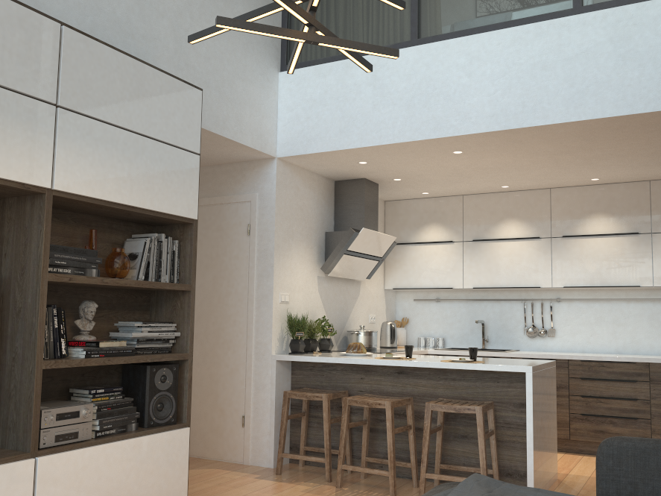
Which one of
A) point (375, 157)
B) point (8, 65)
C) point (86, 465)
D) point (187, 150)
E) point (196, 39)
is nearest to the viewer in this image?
point (196, 39)

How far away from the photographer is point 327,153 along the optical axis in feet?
16.7

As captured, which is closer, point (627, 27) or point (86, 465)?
point (86, 465)

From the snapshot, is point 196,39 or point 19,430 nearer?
point 196,39

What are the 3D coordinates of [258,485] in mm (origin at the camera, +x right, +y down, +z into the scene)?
(-485, 1609, 4484)

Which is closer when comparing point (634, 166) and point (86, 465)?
point (86, 465)

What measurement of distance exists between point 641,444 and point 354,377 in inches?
102

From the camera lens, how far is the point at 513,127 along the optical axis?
14.3 ft

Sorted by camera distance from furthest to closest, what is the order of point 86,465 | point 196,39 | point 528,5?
point 528,5, point 86,465, point 196,39

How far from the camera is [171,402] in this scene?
3.70m

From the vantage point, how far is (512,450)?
14.3 ft

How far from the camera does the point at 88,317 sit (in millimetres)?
3432

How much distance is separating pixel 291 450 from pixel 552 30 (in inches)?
142

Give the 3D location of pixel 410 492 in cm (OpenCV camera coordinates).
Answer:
(53, 161, 433)

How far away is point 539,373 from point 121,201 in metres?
2.84

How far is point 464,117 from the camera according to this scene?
4536 millimetres

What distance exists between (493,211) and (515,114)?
2219mm

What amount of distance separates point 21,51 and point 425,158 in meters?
3.10

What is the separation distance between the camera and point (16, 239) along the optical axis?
121 inches

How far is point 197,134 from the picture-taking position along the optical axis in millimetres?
3922

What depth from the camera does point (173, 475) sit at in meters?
3.63

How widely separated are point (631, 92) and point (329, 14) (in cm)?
238

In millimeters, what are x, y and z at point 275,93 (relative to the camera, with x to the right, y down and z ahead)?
(-439, -1230, 5294)
